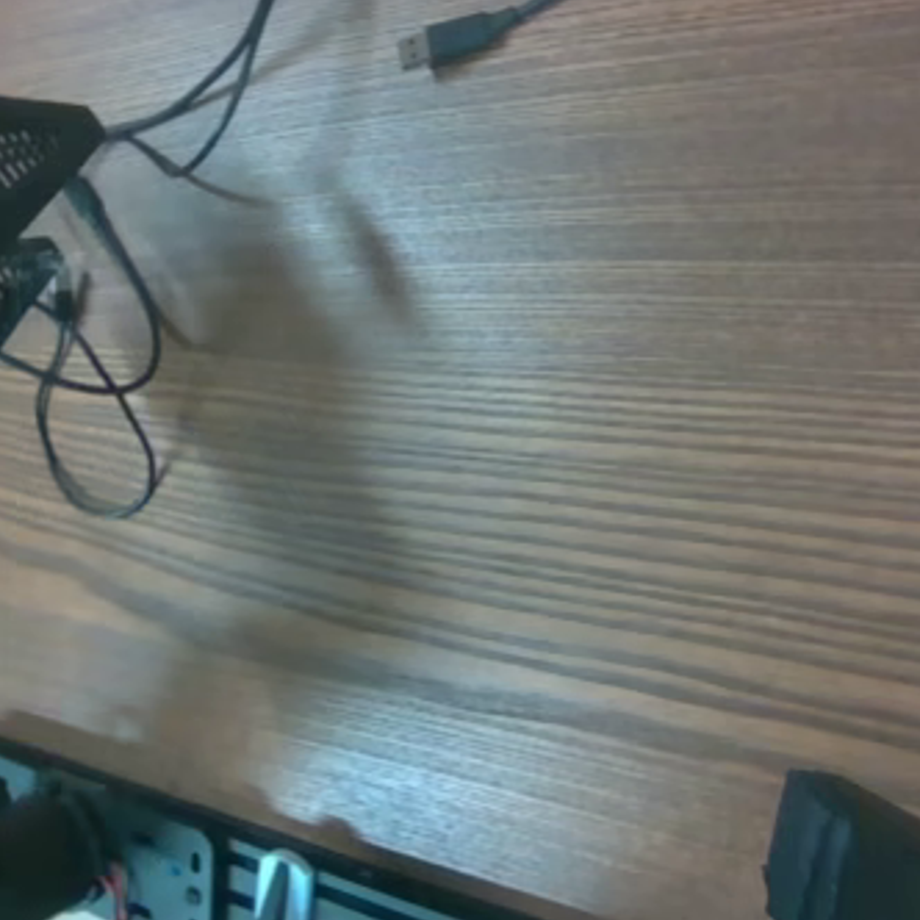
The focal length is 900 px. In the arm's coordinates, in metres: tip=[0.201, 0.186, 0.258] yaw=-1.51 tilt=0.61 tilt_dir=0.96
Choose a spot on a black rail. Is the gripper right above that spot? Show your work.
Black rail: pixel (325, 890)
Spot straight below the gripper: (721, 542)
Error right in the image ≈ -0.162 m
Error up in the image ≈ -0.168 m
Image right, in the arm's axes = (cos(yaw), sin(yaw)) = (cos(-1.51), sin(-1.51)) = (0.061, -0.998)
Image up, in the arm's axes = (-sin(yaw), cos(yaw)) = (0.998, 0.061)
Move = error right × image right + error up × image up = -0.162 × (0.061, -0.998) + (-0.168) × (0.998, 0.061) = (-0.178, 0.151) m
New position = tip + move = (0.201, 0.186) + (-0.178, 0.151) = (0.023, 0.337) m
Length of the move = √((-0.178)² + 0.151²) = 0.233 m
Lined up (within 0.02 m)? 0.233 ≥ 0.02, so no
